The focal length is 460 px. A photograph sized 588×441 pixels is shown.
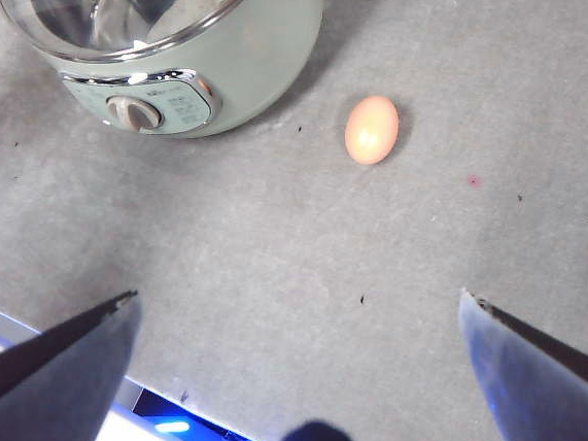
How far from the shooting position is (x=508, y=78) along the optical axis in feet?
1.286

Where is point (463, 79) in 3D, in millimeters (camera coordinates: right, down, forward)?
(149, -123, 401)

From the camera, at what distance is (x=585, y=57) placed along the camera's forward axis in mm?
381

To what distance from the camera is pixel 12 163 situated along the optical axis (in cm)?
48.5

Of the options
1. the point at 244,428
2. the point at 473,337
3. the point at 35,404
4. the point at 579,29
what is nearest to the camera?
the point at 35,404

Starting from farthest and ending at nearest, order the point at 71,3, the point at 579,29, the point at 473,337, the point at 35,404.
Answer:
the point at 71,3 > the point at 579,29 > the point at 473,337 > the point at 35,404

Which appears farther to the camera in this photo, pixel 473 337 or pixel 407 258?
pixel 407 258

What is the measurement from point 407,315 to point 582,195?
0.540 ft

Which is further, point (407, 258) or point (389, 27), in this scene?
point (389, 27)

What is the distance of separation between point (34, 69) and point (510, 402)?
1.854ft

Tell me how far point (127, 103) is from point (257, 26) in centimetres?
11.2

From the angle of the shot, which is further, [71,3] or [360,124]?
[71,3]

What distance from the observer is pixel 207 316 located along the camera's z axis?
39.6 centimetres

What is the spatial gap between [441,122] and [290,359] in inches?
9.27

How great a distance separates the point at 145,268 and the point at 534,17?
1.347 ft

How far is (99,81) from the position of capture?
34.1cm

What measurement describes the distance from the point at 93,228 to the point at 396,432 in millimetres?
319

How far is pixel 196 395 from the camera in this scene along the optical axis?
0.380 metres

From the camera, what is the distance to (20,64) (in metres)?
0.522

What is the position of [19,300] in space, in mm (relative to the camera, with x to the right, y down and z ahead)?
(-252, 73, 440)

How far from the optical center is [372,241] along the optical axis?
1.252ft

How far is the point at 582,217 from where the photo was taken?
0.349 m

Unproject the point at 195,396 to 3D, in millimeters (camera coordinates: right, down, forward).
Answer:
(-79, 141, 380)
